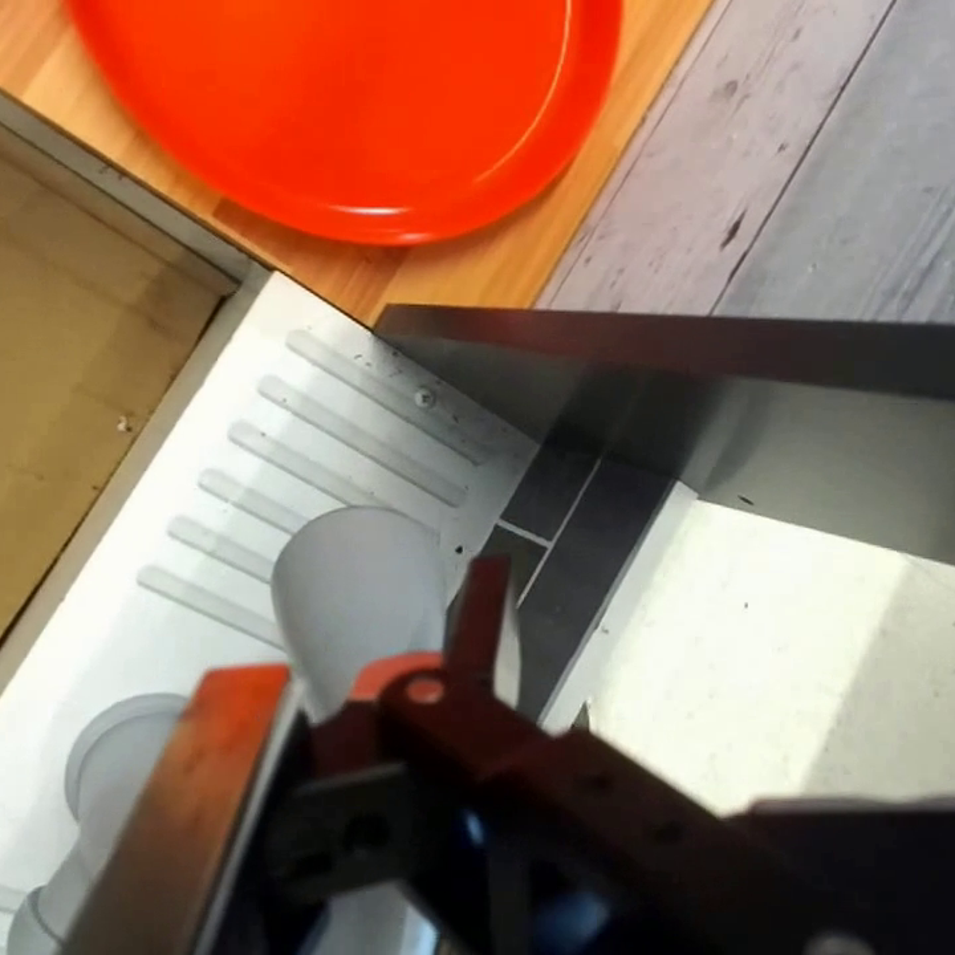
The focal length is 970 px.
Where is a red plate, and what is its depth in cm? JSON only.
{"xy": [376, 117], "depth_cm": 32.2}
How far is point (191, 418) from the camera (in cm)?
32.0
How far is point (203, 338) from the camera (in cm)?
40.9
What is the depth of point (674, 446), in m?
0.241
